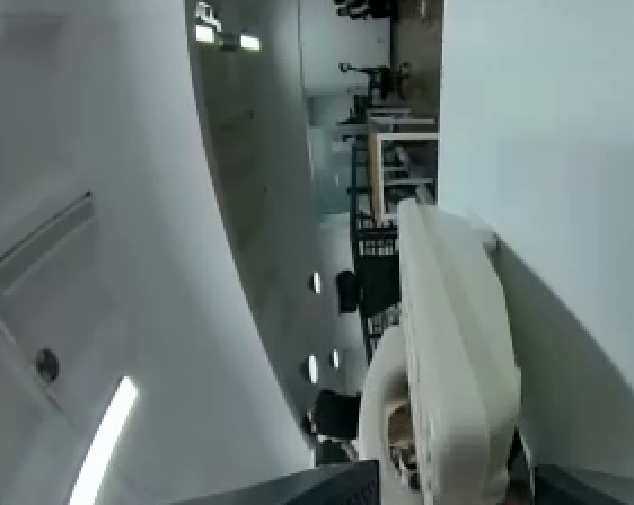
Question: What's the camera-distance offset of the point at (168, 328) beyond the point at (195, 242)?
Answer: 49cm

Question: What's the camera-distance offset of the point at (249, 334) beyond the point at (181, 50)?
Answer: 122cm

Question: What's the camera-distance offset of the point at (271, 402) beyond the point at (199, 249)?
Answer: 93cm

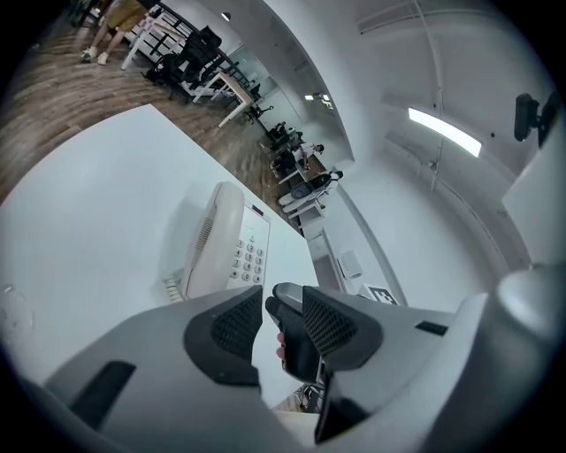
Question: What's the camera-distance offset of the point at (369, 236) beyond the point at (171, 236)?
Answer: 195cm

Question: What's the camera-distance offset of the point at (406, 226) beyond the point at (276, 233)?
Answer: 130cm

